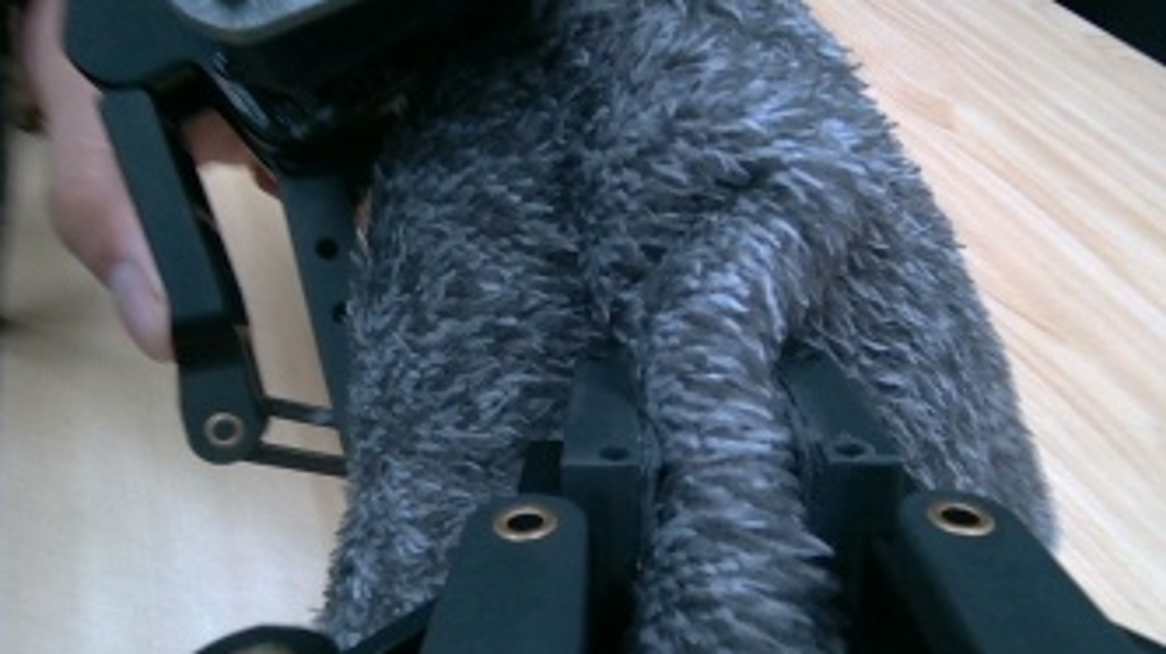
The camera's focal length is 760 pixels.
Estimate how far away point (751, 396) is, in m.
0.084
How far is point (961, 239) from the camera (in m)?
0.330
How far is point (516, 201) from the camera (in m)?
0.096
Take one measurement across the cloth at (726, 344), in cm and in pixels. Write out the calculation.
True size ≈ 9.2 cm
Endpoints: (354, 308), (1006, 372)
Size in pixels = √((1006 − 354)² + (372 − 308)²) = 655 px
